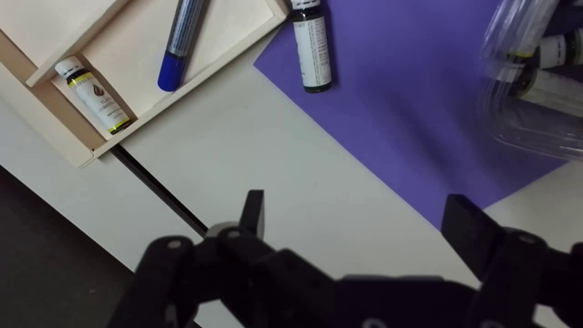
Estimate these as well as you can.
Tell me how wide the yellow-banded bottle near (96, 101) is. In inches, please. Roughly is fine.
1 in
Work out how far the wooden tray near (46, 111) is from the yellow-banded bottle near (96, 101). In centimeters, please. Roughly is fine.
6 cm
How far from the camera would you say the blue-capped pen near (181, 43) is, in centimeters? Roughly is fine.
29 cm
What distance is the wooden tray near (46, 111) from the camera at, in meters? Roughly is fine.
0.34 m
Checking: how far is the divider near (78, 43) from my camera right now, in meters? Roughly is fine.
0.31 m
